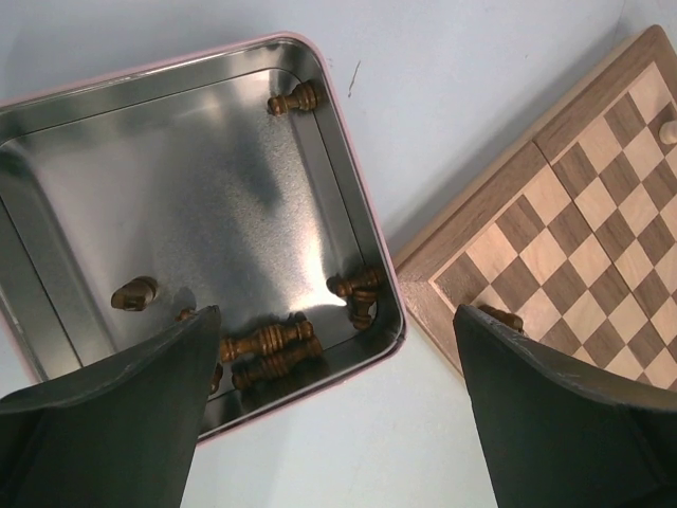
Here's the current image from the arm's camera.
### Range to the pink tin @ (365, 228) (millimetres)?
240 millimetres

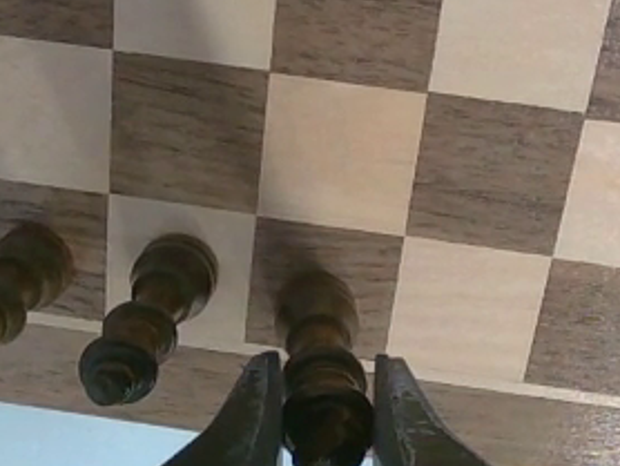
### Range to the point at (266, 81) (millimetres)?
168 millimetres

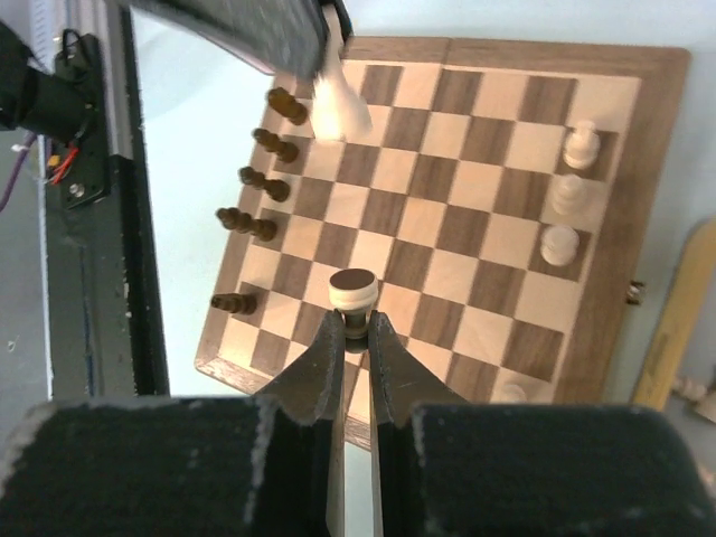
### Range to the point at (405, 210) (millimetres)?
300 millimetres

